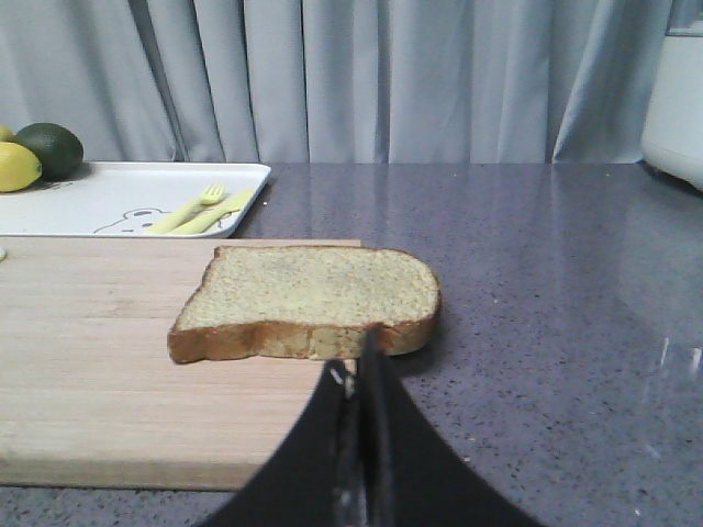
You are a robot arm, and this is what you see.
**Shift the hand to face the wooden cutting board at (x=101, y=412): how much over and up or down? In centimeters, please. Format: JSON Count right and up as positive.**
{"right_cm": -11, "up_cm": -8}

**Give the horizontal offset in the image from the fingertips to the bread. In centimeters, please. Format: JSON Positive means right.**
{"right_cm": -3}

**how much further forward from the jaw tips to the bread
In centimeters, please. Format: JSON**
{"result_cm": 17}

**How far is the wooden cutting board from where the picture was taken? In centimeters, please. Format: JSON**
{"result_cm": 24}

